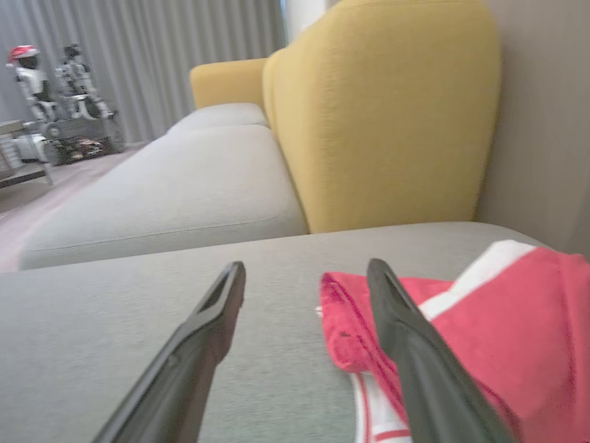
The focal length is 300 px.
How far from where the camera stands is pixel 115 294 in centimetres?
31.7

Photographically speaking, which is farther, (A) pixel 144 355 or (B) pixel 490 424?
(A) pixel 144 355

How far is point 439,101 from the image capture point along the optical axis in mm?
456

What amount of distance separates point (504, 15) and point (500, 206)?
0.967 ft

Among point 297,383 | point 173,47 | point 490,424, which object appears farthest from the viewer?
point 173,47

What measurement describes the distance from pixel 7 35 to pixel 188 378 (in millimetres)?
4384

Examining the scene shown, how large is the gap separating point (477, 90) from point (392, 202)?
0.205 metres

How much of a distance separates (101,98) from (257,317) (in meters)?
3.504

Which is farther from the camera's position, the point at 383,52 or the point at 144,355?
the point at 383,52

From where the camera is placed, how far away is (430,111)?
459 mm

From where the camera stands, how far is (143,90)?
334.4 cm

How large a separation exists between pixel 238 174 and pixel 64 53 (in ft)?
10.758

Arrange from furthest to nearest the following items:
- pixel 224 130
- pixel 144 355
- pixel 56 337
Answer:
pixel 224 130, pixel 56 337, pixel 144 355

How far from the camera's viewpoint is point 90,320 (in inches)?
10.96

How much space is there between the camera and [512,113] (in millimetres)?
468

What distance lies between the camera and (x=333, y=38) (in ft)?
1.460

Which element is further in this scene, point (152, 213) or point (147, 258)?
point (152, 213)

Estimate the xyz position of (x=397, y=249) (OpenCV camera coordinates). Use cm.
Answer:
(12.7, 3.5, 37.0)

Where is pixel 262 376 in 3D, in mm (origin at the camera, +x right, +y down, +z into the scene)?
(-23, 112, 210)

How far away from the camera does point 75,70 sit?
287.1 cm

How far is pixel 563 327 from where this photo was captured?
0.149 meters

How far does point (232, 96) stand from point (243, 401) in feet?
9.190

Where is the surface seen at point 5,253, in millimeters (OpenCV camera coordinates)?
(-1259, 139, 1291)
